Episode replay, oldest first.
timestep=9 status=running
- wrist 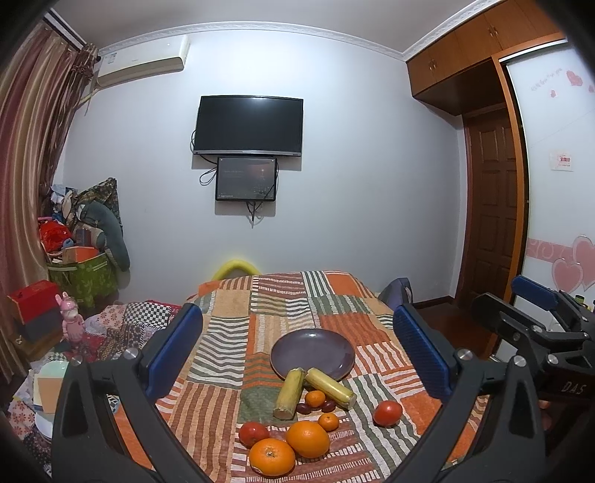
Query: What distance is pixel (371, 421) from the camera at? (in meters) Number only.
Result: 0.28
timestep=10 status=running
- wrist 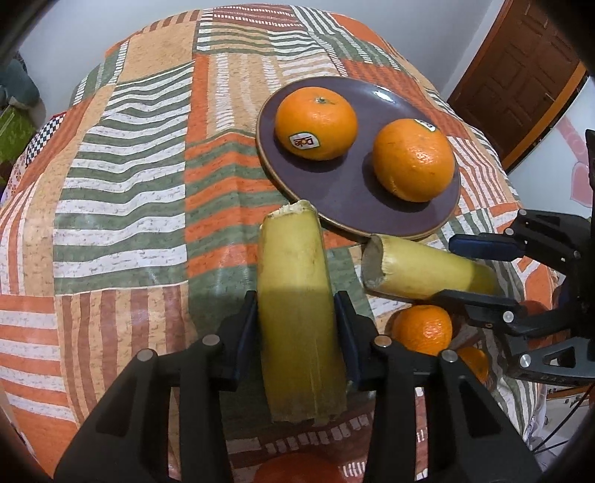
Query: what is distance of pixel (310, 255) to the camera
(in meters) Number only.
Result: 0.11
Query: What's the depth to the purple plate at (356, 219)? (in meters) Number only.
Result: 0.15
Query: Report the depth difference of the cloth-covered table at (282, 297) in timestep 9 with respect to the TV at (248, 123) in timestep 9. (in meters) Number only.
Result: -0.57
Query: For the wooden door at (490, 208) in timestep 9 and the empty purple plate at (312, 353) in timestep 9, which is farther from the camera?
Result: wooden door
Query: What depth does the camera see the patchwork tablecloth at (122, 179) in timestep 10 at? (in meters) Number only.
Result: 0.15
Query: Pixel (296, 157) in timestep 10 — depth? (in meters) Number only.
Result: 0.16
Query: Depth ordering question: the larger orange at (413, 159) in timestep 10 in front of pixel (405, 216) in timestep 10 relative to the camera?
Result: yes
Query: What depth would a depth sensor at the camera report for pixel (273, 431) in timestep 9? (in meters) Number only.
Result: 0.27
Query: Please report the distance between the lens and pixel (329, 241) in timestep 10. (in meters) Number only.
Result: 0.15
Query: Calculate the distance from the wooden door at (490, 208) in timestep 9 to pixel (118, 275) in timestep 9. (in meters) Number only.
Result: 3.24
